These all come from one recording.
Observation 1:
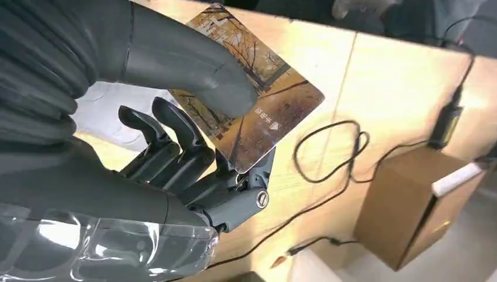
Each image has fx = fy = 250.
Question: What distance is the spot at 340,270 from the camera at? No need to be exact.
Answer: Around 25 inches

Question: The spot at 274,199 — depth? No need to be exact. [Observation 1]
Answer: Around 14 inches

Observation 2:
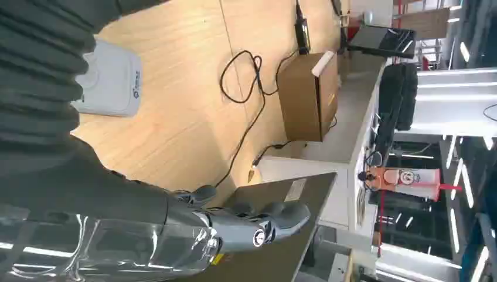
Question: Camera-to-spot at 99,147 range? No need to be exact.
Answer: Around 12 inches

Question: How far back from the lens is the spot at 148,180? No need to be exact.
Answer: Around 14 inches

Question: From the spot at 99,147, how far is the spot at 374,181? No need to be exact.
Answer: Around 27 inches

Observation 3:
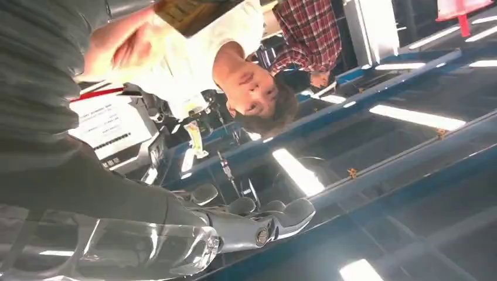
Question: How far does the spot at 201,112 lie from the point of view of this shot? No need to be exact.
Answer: Around 84 inches

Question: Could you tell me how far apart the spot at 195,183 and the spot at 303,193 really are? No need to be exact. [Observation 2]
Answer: Around 7 inches

